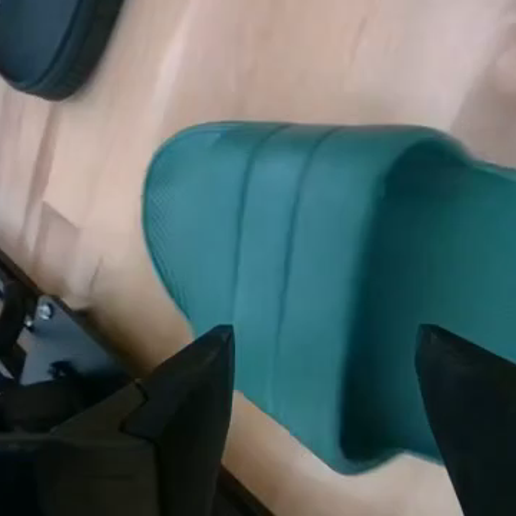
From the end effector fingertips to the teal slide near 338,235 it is 0.033 meters.
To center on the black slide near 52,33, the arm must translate left.
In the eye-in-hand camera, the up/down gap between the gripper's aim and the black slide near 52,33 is 0.088 meters up.
